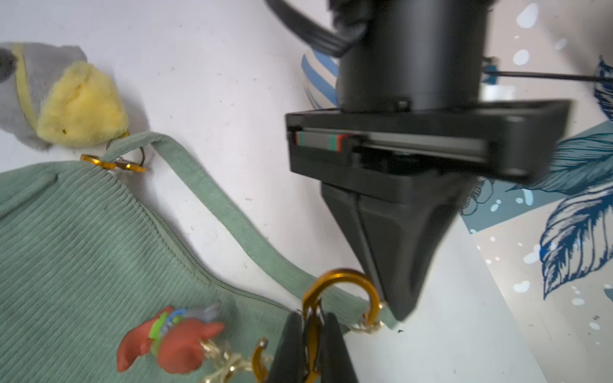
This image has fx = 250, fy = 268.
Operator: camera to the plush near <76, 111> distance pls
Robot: 18.1 cm
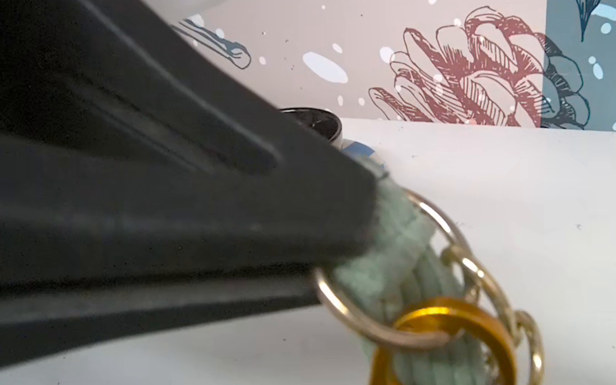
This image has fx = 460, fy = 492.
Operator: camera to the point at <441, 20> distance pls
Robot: 52.1 cm
